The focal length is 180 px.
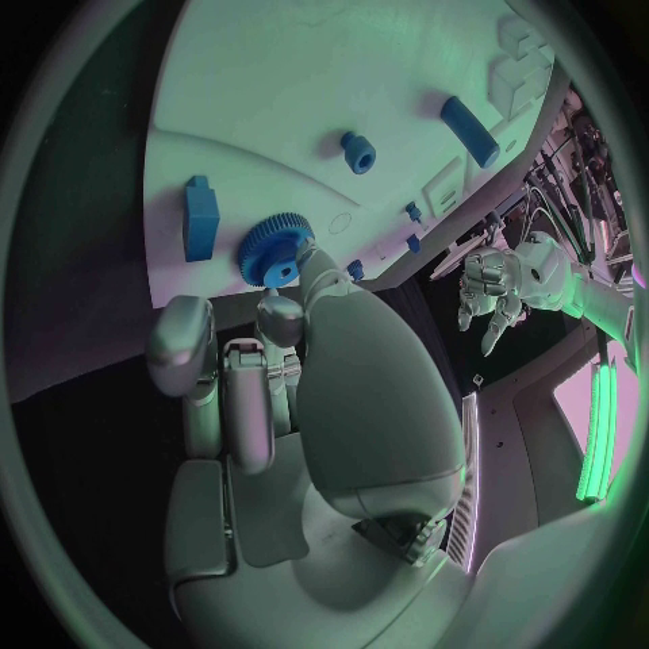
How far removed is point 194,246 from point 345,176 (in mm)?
83

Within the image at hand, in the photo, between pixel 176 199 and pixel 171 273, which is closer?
pixel 176 199

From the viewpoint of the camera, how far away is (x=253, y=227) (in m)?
0.106

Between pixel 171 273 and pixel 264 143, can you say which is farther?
pixel 171 273

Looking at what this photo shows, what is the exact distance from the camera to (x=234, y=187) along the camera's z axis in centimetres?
7.6

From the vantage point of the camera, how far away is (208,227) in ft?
0.197

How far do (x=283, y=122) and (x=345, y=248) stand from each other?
15.3cm

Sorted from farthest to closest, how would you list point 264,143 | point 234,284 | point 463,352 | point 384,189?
point 463,352, point 234,284, point 384,189, point 264,143

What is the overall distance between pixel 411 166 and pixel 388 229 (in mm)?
101

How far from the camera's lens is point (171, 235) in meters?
0.074

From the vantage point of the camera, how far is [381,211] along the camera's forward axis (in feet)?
0.539

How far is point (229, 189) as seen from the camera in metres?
0.075

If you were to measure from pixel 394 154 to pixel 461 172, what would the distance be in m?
0.135

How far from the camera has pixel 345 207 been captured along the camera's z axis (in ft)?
0.442

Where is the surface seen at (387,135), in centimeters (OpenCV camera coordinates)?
(3.7, -8.2, 7.5)

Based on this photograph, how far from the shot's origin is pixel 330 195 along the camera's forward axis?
115 mm

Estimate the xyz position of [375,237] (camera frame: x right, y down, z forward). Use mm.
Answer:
(68, -86, 210)

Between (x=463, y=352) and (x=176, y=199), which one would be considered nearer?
(x=176, y=199)

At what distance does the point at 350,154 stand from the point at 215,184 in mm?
63

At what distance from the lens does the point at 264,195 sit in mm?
90

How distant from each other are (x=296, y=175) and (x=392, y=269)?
0.377 metres

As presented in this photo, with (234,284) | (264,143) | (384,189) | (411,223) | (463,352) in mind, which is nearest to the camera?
(264,143)

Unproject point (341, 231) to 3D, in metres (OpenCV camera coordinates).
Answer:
(0.021, -0.070, 0.164)
